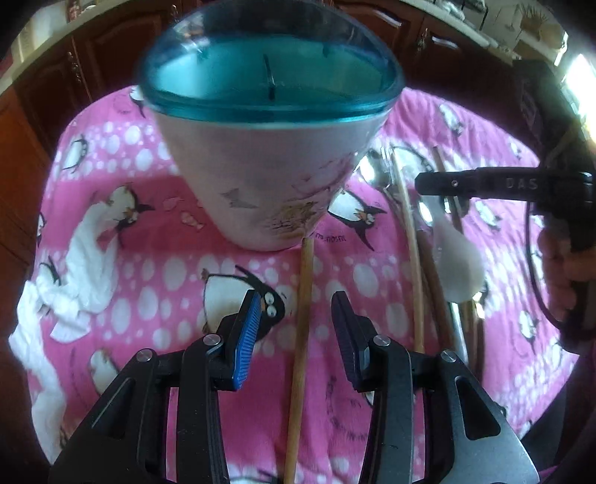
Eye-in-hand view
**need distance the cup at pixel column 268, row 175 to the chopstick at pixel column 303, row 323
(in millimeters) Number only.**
93

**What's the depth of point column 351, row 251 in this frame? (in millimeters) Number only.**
161

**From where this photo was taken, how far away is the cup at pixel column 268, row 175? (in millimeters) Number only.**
78

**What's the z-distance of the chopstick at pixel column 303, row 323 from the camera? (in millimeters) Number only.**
134

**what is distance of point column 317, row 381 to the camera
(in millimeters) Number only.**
117

